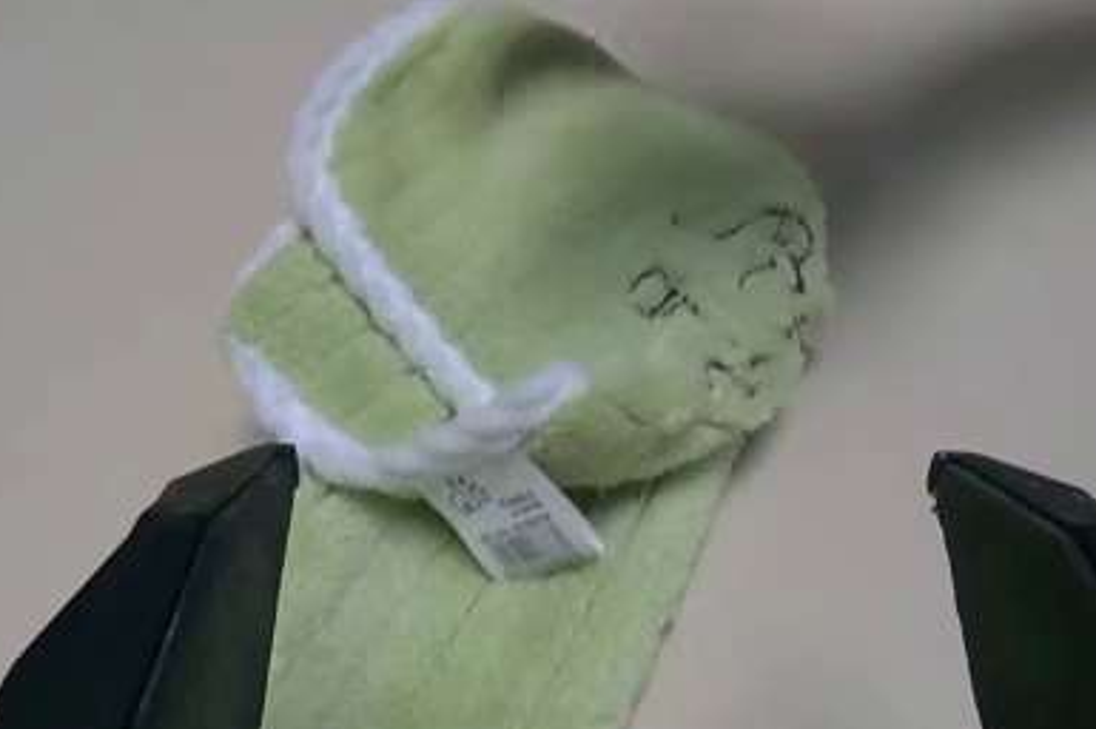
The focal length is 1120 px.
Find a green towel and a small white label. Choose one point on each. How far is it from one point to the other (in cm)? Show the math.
Green towel: at (607, 254), depth ≈ 23.9 cm
Small white label: at (508, 511), depth ≈ 22.2 cm
Offset in the image plane ≈ 5.7 cm
Depth offset = 23.9 − 22.2 = 1.7 cm
Straight-line distance = √(offset in the image plane² + depth offset²) = √(5.7² + 1.7²) = 5.9 cm
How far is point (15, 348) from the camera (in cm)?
32.7
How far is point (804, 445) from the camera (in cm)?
25.0
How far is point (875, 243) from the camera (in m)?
0.292
